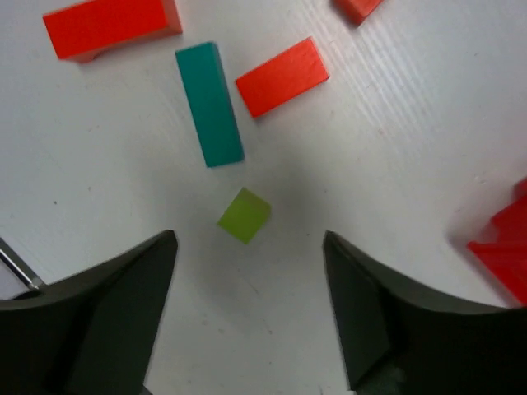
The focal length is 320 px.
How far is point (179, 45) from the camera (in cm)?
20.8
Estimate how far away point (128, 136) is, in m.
0.23
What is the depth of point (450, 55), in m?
0.19
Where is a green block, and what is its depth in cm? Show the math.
Pixel: (198, 62)
Opposite edges: (195, 46), (226, 164)
Size in the image = sqrt((226 - 195)^2 + (164 - 46)^2) = 122 px
Physical size: about 7.5 cm
Distance = focal length * physical size / size in the image = 320 * 7.5 / 122 = 19.7 cm
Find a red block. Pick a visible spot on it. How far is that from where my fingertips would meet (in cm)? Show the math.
Where the fingertips would meet: at (250, 238), depth: about 14.9 cm
Red block: at (297, 69), depth: about 18.1 cm
Ahead = object depth - fingertip depth = 18.1 - 14.9 = 3.2 cm
Right of the fingertips: about 2.5 cm
Down from the fingertips: about -9.1 cm
Total distance = sqrt(ahead^2 + right^2 + down^2) = sqrt(3.2^2 + 2.5^2 + (-9.1)^2) = 10.0 cm
